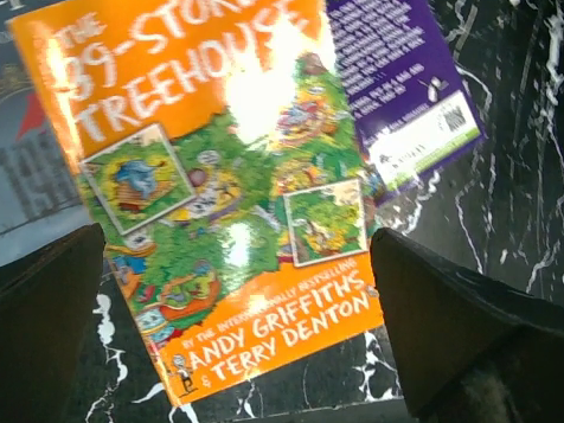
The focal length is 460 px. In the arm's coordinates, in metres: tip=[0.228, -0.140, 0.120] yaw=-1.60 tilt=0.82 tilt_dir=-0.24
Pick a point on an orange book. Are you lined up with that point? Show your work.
Orange book: at (229, 184)
Going straight down, the gripper lands at: (206, 207)
Gap right in the picture ≈ 0.010 m
Gap up in the picture ≈ 0.010 m
Picture right, in the arm's axes = (cos(yaw), sin(yaw)) = (cos(-1.60), sin(-1.60)) = (-0.029, -1.000)
Picture up, in the arm's axes = (-sin(yaw), cos(yaw)) = (1.000, -0.029)
Move = gap right × picture right + gap up × picture up = 0.010 × (-0.029, -1.000) + 0.010 × (1.000, -0.029) = (0.010, -0.010) m
Goal = tip + move = (0.228, -0.140) + (0.010, -0.010) = (0.238, -0.150) m
Distance to move = √(0.010² + (-0.010)²) = 0.014 m
Lined up (within 0.02 m)? 0.014 < 0.02, so yes
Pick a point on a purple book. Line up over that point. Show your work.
Purple book: at (383, 42)
Going straight down, the gripper lands at: (206, 207)
Gap right in the picture ≈ 0.100 m
Gap up in the picture ≈ 0.086 m
Picture right, in the arm's axes = (cos(yaw), sin(yaw)) = (cos(-1.60), sin(-1.60)) = (-0.029, -1.000)
Picture up, in the arm's axes = (-sin(yaw), cos(yaw)) = (1.000, -0.029)
Move = gap right × picture right + gap up × picture up = 0.100 × (-0.029, -1.000) + 0.086 × (1.000, -0.029) = (0.083, -0.102) m
Goal = tip + move = (0.228, -0.140) + (0.083, -0.102) = (0.311, -0.242) m
Distance to move = √(0.083² + (-0.102)²) = 0.132 m
Already lined up (within 0.02 m)? 0.132 ≥ 0.02, so no
